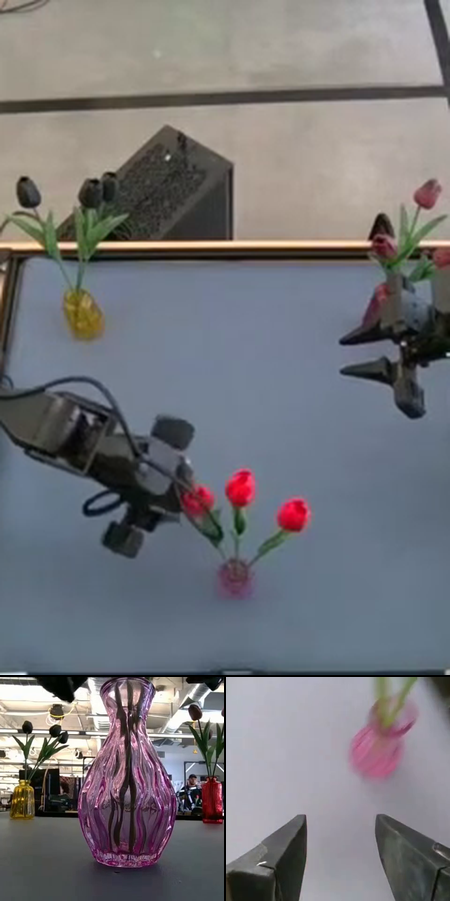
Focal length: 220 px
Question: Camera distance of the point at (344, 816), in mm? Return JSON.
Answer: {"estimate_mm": 273}

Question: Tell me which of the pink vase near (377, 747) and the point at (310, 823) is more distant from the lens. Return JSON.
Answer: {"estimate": "point at (310, 823)"}

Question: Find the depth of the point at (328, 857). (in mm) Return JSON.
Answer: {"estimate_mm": 258}

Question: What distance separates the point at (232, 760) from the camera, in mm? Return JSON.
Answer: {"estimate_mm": 284}

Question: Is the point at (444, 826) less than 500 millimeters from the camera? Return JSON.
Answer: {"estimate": true}

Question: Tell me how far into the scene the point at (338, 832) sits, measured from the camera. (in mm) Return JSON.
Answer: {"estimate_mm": 267}

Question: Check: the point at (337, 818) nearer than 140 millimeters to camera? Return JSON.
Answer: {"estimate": false}

